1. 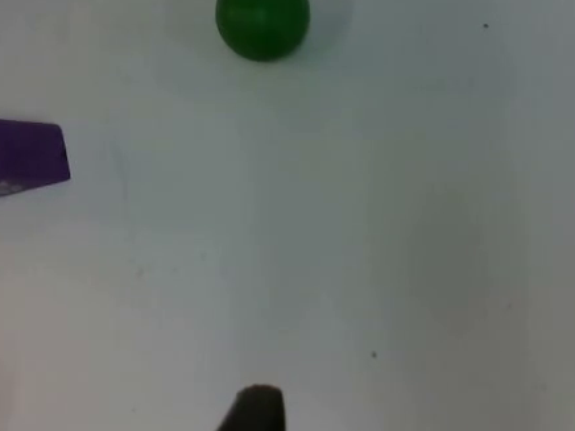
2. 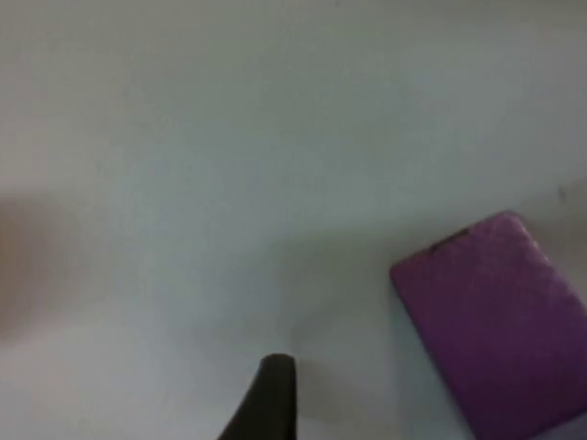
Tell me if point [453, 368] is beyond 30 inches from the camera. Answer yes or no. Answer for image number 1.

no

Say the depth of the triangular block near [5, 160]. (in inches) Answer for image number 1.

14

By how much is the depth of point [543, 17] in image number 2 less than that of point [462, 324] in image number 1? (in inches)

9

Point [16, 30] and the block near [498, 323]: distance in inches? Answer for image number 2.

4

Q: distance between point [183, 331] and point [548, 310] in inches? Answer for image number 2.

3

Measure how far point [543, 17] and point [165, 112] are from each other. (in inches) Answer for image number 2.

3

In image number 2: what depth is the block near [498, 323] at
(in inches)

4

